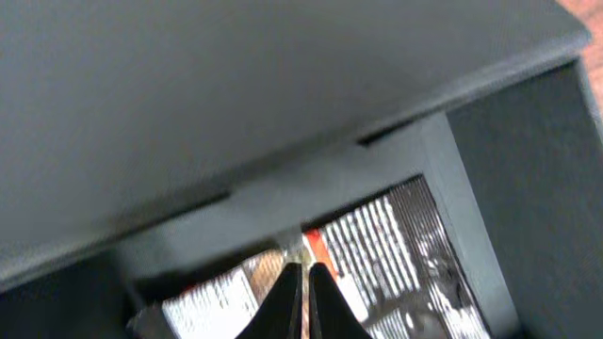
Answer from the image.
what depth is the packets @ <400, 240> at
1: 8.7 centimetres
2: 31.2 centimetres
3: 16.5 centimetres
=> 3
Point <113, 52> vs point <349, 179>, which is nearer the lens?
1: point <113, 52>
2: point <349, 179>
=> 1
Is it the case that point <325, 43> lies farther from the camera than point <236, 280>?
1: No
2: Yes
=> 1
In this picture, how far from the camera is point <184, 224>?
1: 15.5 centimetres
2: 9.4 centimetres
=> 1
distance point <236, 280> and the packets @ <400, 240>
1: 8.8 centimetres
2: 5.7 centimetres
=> 1
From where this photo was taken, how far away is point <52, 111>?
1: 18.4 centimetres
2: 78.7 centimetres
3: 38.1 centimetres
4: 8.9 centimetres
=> 4
